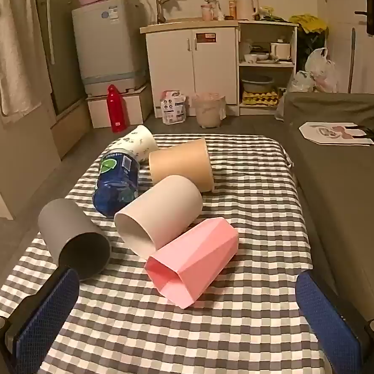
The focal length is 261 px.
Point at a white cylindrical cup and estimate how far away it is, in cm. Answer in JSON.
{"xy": [158, 213], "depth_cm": 29.4}
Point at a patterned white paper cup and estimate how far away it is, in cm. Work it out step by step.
Position in the image: (140, 139)
Edges: (124, 136), (140, 162)
Size in pixels = sqrt((140 - 124)^2 + (162 - 136)^2) = 31 px
Real size ≈ 5.8 cm
Depth = focal length * real size / size in pixels = 261 * 5.8 / 31 = 48.8 cm
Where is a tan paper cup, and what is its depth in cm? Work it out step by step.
Position in the image: (181, 163)
Edges: (151, 176), (210, 164)
Size in pixels = sqrt((210 - 151)^2 + (176 - 164)^2) = 60 px
Real size ≈ 8.8 cm
Depth = focal length * real size / size in pixels = 261 * 8.8 / 60 = 38.3 cm
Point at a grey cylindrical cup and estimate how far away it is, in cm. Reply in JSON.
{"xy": [72, 236], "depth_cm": 25.7}
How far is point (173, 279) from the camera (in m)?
0.28
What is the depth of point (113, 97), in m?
1.86
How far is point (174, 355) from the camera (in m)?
0.21
